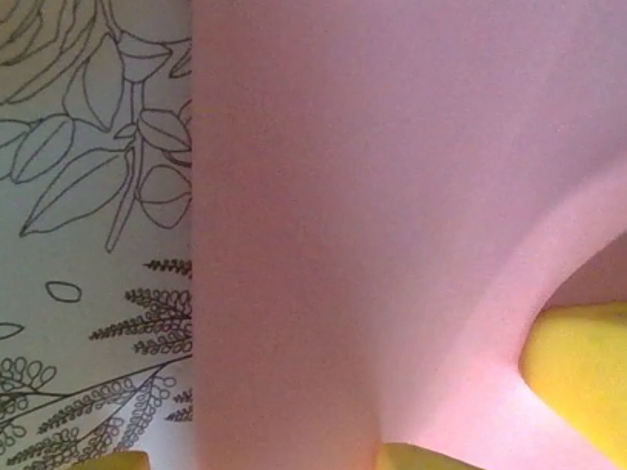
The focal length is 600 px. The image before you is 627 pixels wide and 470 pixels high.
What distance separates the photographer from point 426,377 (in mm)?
100

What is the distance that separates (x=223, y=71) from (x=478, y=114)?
0.037 meters

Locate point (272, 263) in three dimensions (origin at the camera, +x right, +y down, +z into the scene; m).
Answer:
(-0.006, 0.004, 0.084)

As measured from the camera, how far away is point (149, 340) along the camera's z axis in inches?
3.71

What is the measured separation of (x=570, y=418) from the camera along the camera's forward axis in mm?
109

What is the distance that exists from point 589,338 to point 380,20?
2.55 inches

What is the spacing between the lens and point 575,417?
108 millimetres

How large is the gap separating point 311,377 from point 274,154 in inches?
1.35

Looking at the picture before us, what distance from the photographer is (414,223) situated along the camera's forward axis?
90 mm

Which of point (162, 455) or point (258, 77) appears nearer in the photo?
point (258, 77)

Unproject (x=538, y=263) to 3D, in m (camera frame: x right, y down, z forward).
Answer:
(0.037, 0.005, 0.103)

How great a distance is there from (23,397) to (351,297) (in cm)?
5.1

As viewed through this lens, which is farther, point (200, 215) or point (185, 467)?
point (185, 467)

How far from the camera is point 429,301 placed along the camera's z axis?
0.312 feet

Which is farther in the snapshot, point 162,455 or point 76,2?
point 162,455

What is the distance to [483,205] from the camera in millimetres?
94

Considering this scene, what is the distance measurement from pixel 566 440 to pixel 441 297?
0.177 ft

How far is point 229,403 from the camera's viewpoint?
0.290 ft

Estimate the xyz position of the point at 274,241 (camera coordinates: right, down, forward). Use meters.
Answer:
(-0.006, 0.001, 0.083)

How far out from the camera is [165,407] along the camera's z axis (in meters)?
0.100

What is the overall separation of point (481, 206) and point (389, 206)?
16mm
